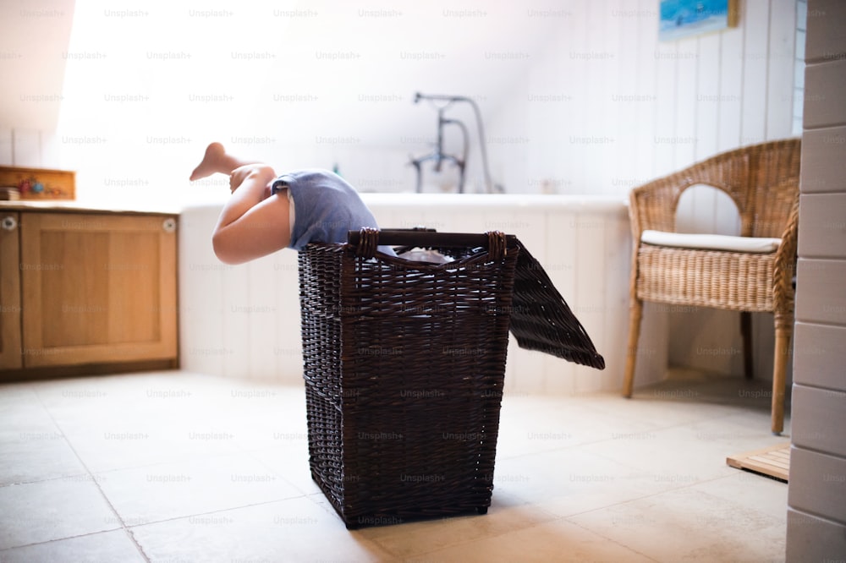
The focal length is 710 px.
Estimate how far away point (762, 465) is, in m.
1.80
